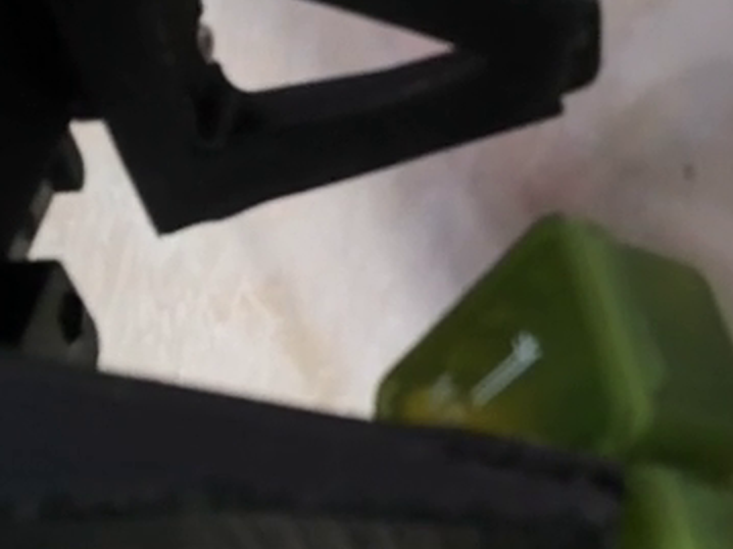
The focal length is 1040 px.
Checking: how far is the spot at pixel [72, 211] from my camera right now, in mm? around 409 millimeters
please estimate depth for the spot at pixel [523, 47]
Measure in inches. around 5 inches
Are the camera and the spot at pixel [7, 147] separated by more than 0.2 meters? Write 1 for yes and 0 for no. 0
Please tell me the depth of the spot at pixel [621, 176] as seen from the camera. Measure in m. around 0.14 meters
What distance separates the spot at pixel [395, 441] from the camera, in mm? around 80 millimeters
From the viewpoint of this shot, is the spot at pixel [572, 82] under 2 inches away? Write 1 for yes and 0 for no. 0
